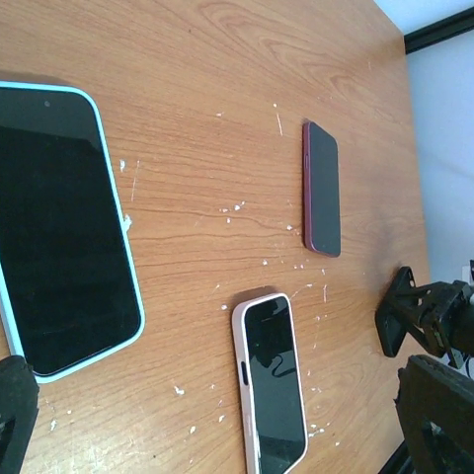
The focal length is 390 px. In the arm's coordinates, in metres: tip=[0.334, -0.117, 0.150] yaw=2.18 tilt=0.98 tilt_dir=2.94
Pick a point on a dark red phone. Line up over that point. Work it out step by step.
Dark red phone: at (323, 229)
Going straight down, the gripper lands at: (13, 344)
Offset right in the picture ≈ 0.310 m
Offset up in the picture ≈ 0.101 m
Picture right, in the arm's axes = (cos(yaw), sin(yaw)) = (cos(2.18), sin(2.18)) = (-0.572, 0.820)
Picture up, in the arm's axes = (-sin(yaw), cos(yaw)) = (-0.820, -0.572)
Move = offset right · picture right + offset up · picture up = 0.310 · (-0.572, 0.820) + 0.101 · (-0.820, -0.572) = (-0.260, 0.196) m
New position = tip + move = (0.334, -0.117) + (-0.260, 0.196) = (0.074, 0.079) m
Distance to move = √((-0.260)² + 0.196²) = 0.326 m
Lined up before the move (within 0.02 m)? 0.326 ≥ 0.02, so no
